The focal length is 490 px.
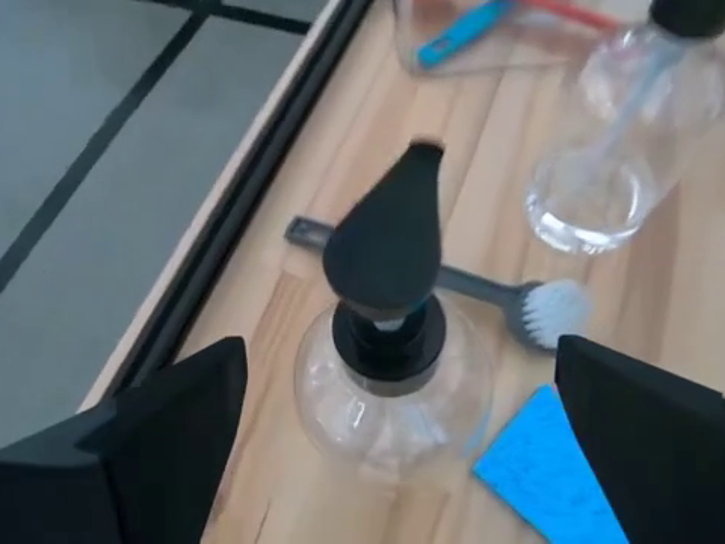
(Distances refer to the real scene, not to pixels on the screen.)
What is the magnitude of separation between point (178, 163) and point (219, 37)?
21.50 inches

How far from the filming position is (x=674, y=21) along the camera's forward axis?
188 mm

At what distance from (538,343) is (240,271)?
0.19m

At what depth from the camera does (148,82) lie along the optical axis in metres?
1.63

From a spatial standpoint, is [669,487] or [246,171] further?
[246,171]

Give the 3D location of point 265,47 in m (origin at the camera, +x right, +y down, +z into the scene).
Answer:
(-0.331, -0.761, 1.658)

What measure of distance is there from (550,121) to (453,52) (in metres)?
0.10

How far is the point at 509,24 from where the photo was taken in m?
0.41

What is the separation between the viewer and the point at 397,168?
104 mm

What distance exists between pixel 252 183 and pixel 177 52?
160.4cm

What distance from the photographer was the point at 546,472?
24.8cm

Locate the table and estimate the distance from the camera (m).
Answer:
(721, 287), 0.300 m

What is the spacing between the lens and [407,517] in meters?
0.26

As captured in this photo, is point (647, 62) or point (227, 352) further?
point (647, 62)

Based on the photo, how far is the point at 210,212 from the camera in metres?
0.34

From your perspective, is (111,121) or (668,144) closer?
(668,144)

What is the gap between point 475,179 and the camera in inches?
13.74

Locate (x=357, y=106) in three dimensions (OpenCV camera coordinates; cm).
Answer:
(-0.4, -13.1, 38.7)
